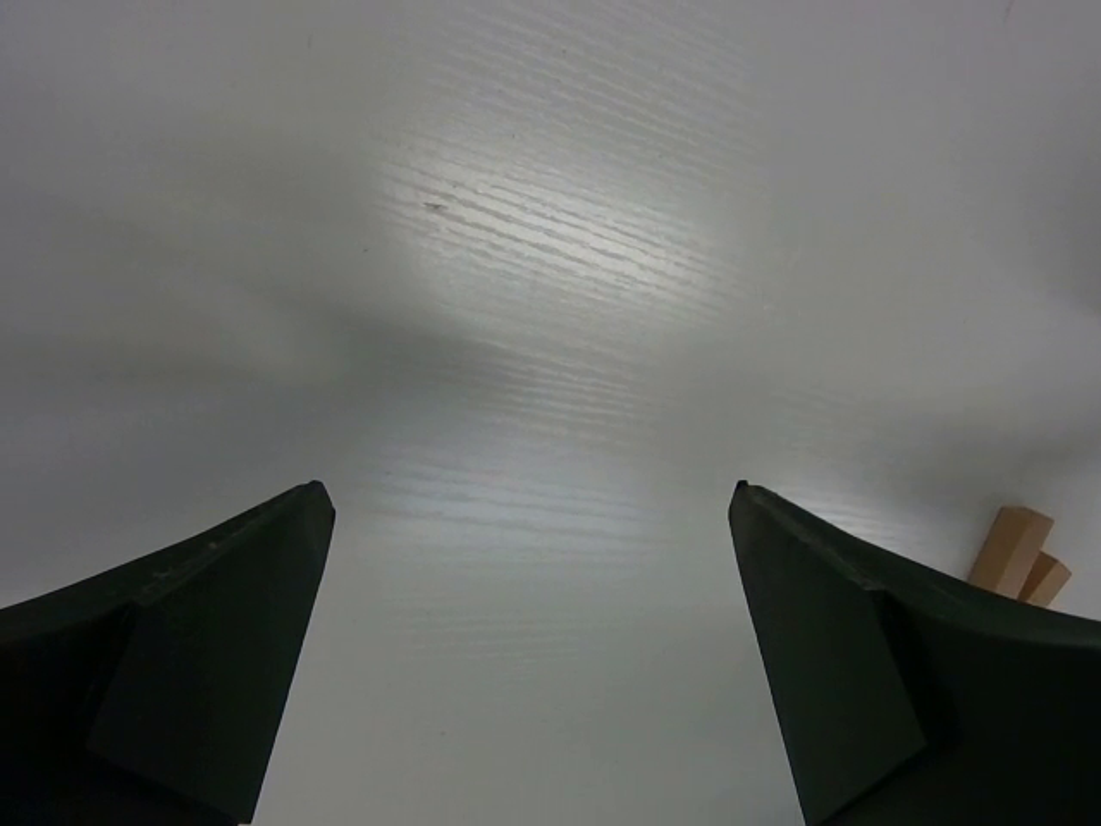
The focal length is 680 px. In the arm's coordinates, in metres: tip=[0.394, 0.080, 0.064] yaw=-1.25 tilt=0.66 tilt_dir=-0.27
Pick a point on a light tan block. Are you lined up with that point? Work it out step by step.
Light tan block: at (1015, 541)
Going straight down, the gripper lands at: (458, 421)
Offset right in the image ≈ 0.282 m
Offset up in the image ≈ -0.107 m
Image right, in the arm's axes = (cos(yaw), sin(yaw)) = (cos(-1.25), sin(-1.25)) = (0.315, -0.949)
Image up, in the arm's axes = (-sin(yaw), cos(yaw)) = (0.949, 0.315)
Move = offset right × image right + offset up × image up = 0.282 × (0.315, -0.949) + (-0.107) × (0.949, 0.315) = (-0.013, -0.301) m
Target = tip + move = (0.394, 0.080) + (-0.013, -0.301) = (0.381, -0.221) m
Length of the move = √((-0.013)² + (-0.301)²) = 0.301 m
Lined up (within 0.02 m)? 0.301 ≥ 0.02, so no
